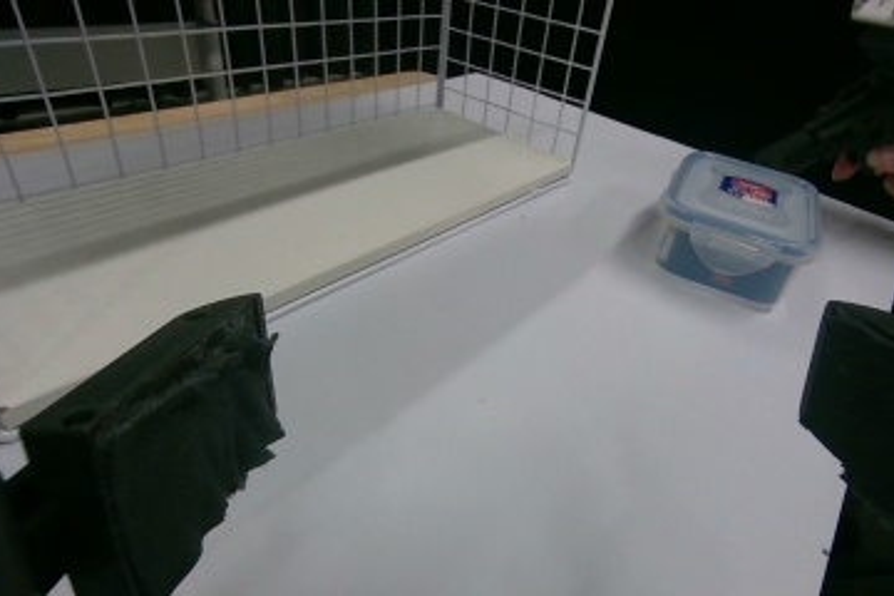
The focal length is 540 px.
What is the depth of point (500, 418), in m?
0.23
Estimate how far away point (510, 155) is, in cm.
44.0
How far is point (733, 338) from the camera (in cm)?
30.3
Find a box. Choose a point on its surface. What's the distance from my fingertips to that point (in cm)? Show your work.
Where the fingertips would meet: at (535, 329), depth ~ 11.2 cm
Box: at (741, 209), depth ~ 32.5 cm
Ahead = object depth - fingertip depth = 32.5 - 11.2 = 21.3 cm
Right of the fingertips ~ 14.5 cm
Down from the fingertips ~ -6.0 cm
Total distance = sqrt(ahead**2 + right**2 + down**2) = sqrt(21.3**2 + 14.5**2 + (-6.0)**2) = 26.5 cm
